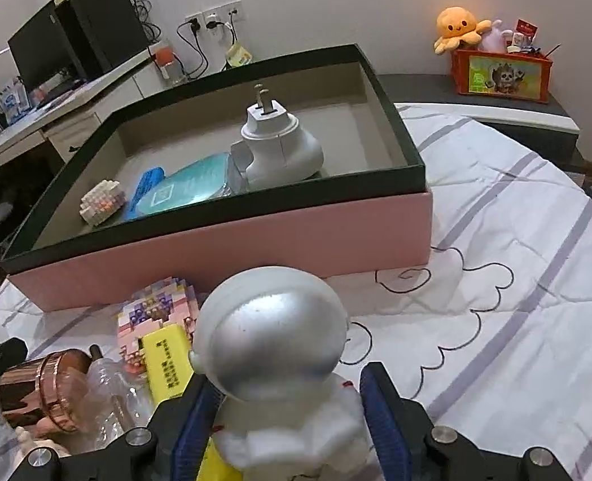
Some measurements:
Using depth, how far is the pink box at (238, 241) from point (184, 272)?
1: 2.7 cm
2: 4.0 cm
2
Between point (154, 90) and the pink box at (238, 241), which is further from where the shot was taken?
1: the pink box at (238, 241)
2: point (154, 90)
2
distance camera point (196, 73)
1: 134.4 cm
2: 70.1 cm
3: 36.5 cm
1
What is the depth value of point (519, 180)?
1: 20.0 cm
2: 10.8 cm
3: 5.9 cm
1
